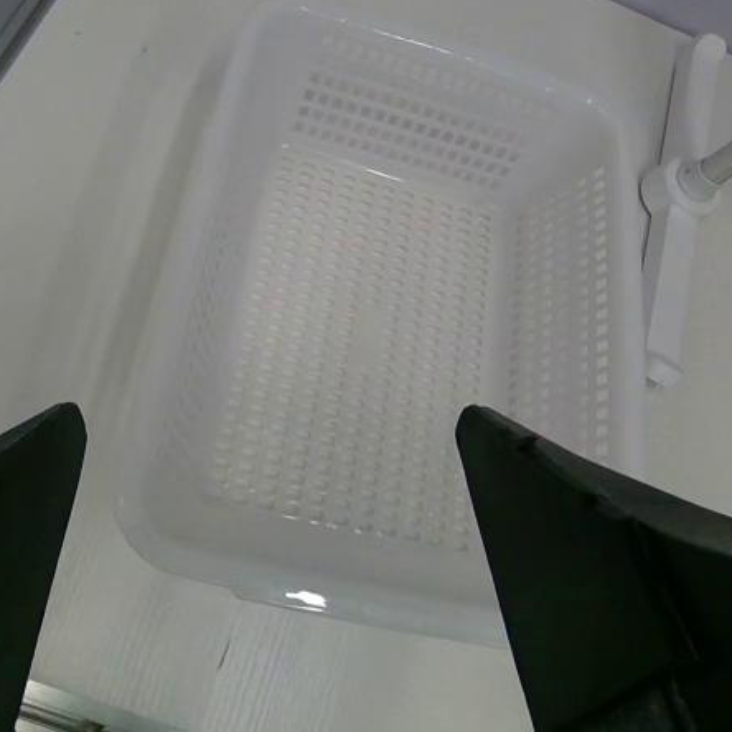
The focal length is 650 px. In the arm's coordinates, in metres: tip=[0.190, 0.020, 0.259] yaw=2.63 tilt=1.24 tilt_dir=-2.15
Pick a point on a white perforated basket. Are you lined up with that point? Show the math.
White perforated basket: pixel (404, 246)
Going straight down, the gripper lands at: (195, 523)
Offset right in the image: about 0.141 m
Offset up in the image: about 0.200 m
Image right, in the arm's axes = (cos(yaw), sin(yaw)) = (cos(2.63), sin(2.63)) = (-0.872, 0.490)
Image up, in the arm's axes = (-sin(yaw), cos(yaw)) = (-0.490, -0.872)
Move = offset right * image right + offset up * image up = 0.141 * (-0.872, 0.490) + 0.200 * (-0.490, -0.872) = (-0.221, -0.105) m
Goal = tip + move = (0.190, 0.020) + (-0.221, -0.105) = (-0.031, -0.085) m
Length of the move = sqrt((-0.221)^2 + (-0.105)^2) = 0.245 m
Lined up (within 0.02 m)? 0.245 >= 0.02, so no
